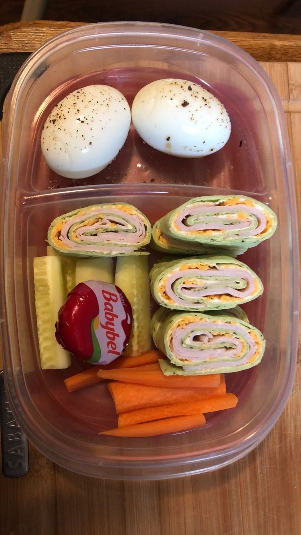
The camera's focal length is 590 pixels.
the baby carrot seen at (177,410) distance from the red wax cheese casing seen at (95,322) (centimeters): 7
the babybel label seen at (109,323) distance from lens (centimeters): 31
depth at the carrot stick seen at (159,377) (centimeters): 32
point (67,65) or the tortilla pinwheel roll seen at (220,222) farther away: point (67,65)
Euclidean point (67,65)–the carrot stick seen at (159,377) (centimeters): 19
the red wax cheese casing seen at (95,322) camera distance (centimeters): 31
Euclidean distance the babybel label seen at (109,323) to the tortilla pinwheel roll seen at (220,222) (centimeters): 8
range point (137,324) to the hard boiled egg seen at (180,118) (centimeters): 12
